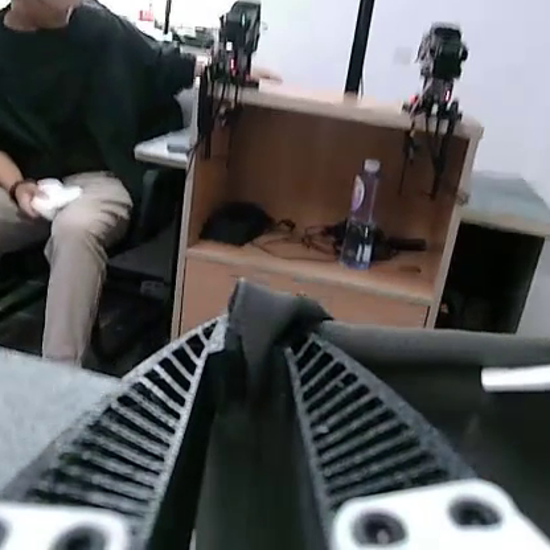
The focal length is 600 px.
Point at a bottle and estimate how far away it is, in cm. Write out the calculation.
Position in the image: (364, 213)
Edges: (353, 267), (375, 159)
Size in pixels = sqrt((375 - 353)^2 + (267 - 159)^2) = 110 px
Real size ≈ 22.0 cm
Depth = focal length * real size / size in pixels = 600 * 22.0 / 110 = 120.0 cm
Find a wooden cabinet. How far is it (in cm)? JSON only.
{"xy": [317, 180], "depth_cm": 133.2}
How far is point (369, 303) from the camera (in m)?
1.140
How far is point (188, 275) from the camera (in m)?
1.226
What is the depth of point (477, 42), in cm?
159.6
